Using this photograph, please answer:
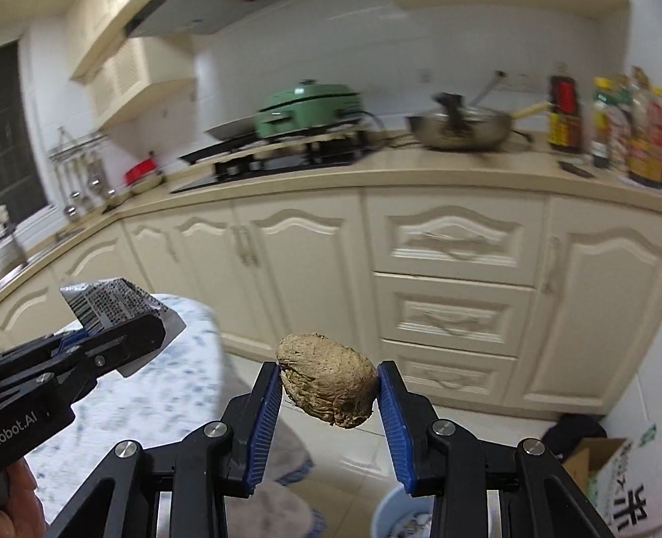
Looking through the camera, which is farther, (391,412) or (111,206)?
(111,206)

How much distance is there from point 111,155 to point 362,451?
85.22 inches

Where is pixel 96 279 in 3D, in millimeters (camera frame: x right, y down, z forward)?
(-1078, 27, 1122)

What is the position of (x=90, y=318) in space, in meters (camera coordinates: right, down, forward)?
(-0.110, 0.021, 0.109)

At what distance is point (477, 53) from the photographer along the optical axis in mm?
798

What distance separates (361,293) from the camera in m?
0.83

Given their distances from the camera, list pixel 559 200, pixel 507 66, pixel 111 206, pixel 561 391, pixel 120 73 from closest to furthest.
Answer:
pixel 559 200, pixel 561 391, pixel 507 66, pixel 120 73, pixel 111 206

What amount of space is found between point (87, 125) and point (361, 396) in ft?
7.33

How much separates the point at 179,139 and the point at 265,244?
1.21 meters

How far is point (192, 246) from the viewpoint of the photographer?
1.06 m

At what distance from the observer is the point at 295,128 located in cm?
76.2

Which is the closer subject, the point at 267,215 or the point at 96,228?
the point at 267,215

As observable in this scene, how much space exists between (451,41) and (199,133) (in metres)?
1.34

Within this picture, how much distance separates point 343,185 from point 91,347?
639 millimetres

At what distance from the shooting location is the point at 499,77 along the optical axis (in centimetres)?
81.2

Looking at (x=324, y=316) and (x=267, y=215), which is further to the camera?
(x=324, y=316)

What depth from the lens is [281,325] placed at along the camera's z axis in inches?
41.86

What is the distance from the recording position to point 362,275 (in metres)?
0.80

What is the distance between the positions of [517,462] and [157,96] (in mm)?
1952

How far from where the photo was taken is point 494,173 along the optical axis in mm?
522

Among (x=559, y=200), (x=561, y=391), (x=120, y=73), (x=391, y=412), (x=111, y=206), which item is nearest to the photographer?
(x=391, y=412)

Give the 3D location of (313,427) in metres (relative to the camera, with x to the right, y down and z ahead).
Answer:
(-0.062, 0.554, 0.985)

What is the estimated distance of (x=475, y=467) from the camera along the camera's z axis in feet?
0.19
